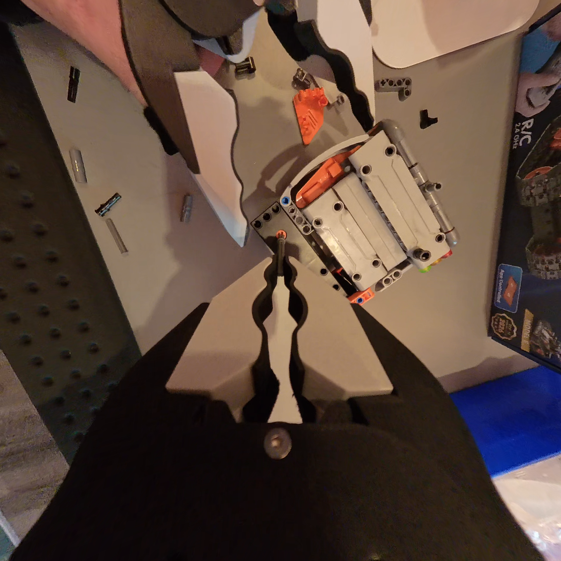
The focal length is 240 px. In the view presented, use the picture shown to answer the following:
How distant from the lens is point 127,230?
8.41 inches

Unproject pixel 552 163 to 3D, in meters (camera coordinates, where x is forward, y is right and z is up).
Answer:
(0.213, 0.245, 0.106)

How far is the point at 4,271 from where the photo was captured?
0.188m

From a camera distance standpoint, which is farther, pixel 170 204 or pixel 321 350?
pixel 170 204

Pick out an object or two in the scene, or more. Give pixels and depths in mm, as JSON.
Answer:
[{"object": "black studded mat", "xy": [45, 273], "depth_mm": 194}]

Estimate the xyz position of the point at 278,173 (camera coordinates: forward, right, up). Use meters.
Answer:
(0.221, -0.002, 0.101)

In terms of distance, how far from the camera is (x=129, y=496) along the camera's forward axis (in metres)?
0.042

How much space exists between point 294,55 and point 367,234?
12.6cm

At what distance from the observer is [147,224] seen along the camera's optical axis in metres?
0.215

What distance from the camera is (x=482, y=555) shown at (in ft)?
0.120

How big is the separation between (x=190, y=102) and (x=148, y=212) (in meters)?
0.135

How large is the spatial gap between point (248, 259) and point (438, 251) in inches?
6.23

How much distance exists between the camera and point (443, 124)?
232 mm

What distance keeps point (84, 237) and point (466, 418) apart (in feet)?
1.427

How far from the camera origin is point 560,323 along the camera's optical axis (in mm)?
222

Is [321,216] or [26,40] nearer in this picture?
[321,216]

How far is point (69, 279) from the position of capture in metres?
0.198
